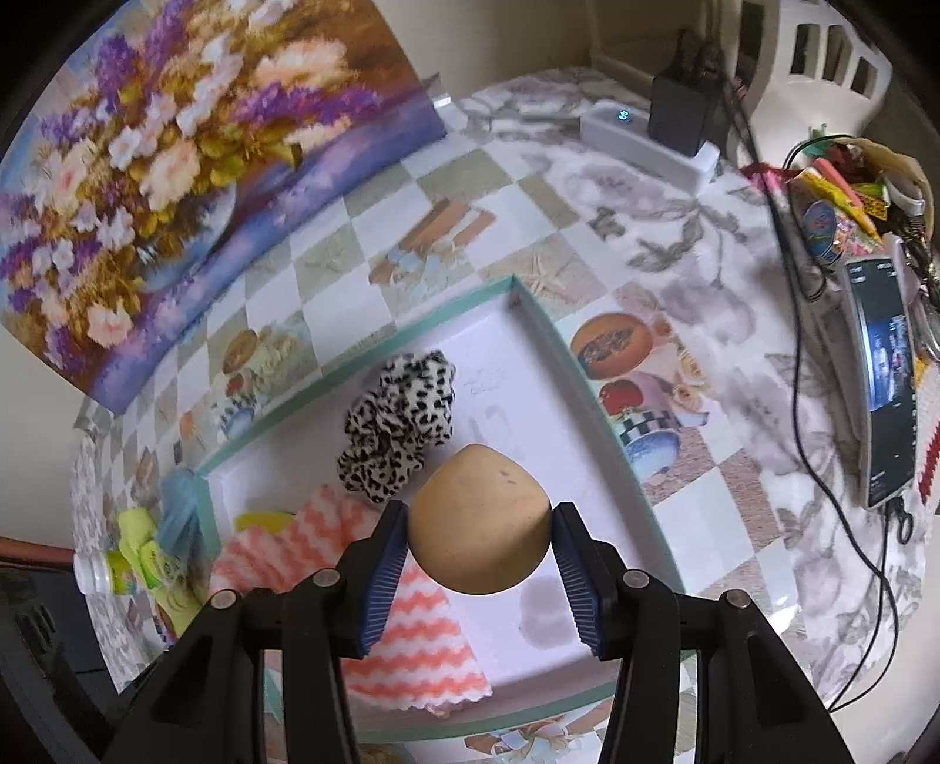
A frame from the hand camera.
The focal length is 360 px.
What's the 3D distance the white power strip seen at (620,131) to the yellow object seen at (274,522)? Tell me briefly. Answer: Straight line: 376 mm.
